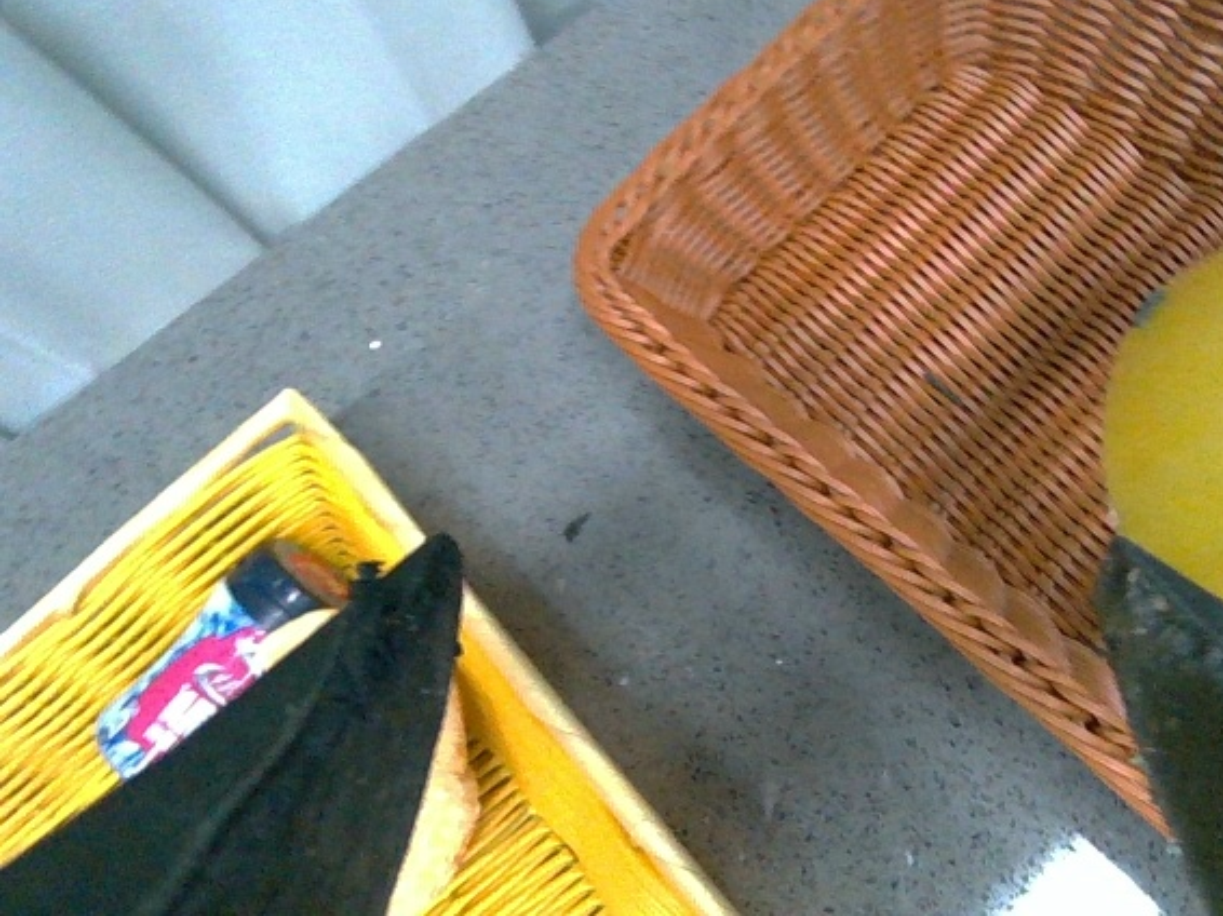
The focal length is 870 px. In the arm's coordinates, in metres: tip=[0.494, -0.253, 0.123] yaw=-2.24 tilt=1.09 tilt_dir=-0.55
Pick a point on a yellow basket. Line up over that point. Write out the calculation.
Yellow basket: at (569, 841)
Spot straight below the gripper: (848, 804)
Offset right in the image: about -0.087 m
Offset up in the image: about -0.011 m
Image right, in the arm's axes = (cos(yaw), sin(yaw)) = (cos(-2.24), sin(-2.24)) = (-0.620, -0.784)
Image up, in the arm's axes = (-sin(yaw), cos(yaw)) = (0.784, -0.620)
Move = offset right * image right + offset up * image up = -0.087 * (-0.620, -0.784) + (-0.011) * (0.784, -0.620) = (0.045, 0.075) m
New position = tip + move = (0.494, -0.253) + (0.045, 0.075) = (0.539, -0.178) m
Length of the move = sqrt(0.045^2 + 0.075^2) = 0.087 m
Lined up to begin with (within 0.02 m)? 0.087 >= 0.02, so no
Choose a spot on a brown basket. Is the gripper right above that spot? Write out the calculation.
Brown basket: at (886, 262)
Spot straight below the gripper: (848, 804)
Offset right in the image: about 0.031 m
Offset up in the image: about 0.190 m
Image right, in the arm's axes = (cos(yaw), sin(yaw)) = (cos(-2.24), sin(-2.24)) = (-0.620, -0.784)
Image up, in the arm's axes = (-sin(yaw), cos(yaw)) = (0.784, -0.620)
Move = offset right * image right + offset up * image up = 0.031 * (-0.620, -0.784) + 0.190 * (0.784, -0.620) = (0.130, -0.142) m
New position = tip + move = (0.494, -0.253) + (0.130, -0.142) = (0.624, -0.395) m
Length of the move = sqrt(0.130^2 + (-0.142)^2) = 0.193 m
Lined up (within 0.02 m)? 0.193 >= 0.02, so no
